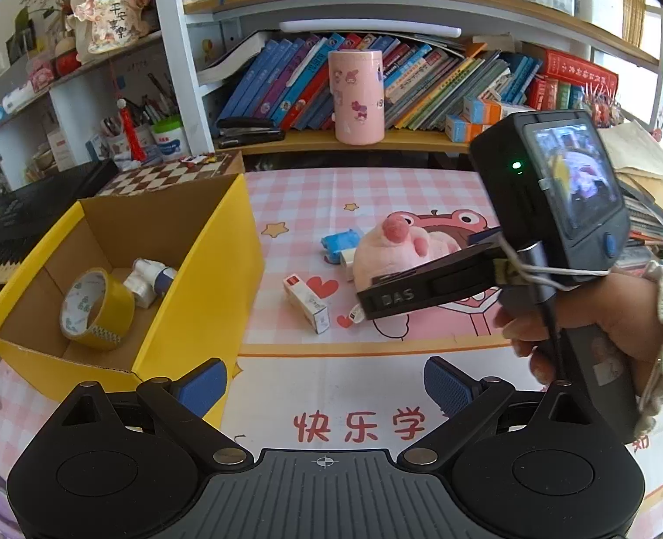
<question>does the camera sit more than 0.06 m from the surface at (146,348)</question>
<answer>Yep</answer>
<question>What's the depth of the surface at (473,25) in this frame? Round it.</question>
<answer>0.48 m</answer>
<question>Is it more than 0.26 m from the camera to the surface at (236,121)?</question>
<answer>Yep</answer>
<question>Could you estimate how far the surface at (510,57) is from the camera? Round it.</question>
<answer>0.47 m</answer>
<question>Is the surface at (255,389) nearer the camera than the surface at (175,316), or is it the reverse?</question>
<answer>The surface at (175,316)</answer>
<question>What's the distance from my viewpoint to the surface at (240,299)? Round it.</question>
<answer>0.29 m</answer>
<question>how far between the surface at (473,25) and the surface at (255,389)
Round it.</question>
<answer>0.73 m</answer>
